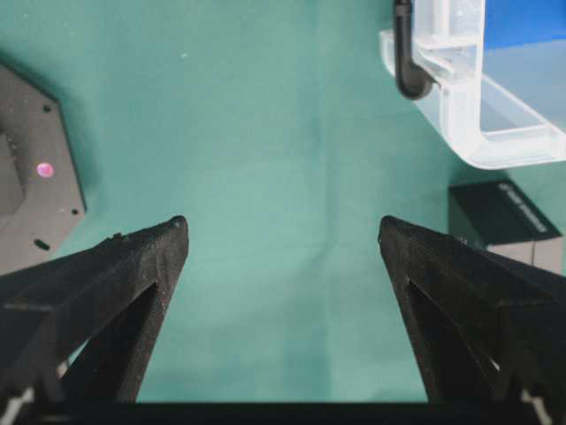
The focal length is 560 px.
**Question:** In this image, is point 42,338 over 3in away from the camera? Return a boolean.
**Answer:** True

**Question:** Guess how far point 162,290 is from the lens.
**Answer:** Roughly 0.148m.

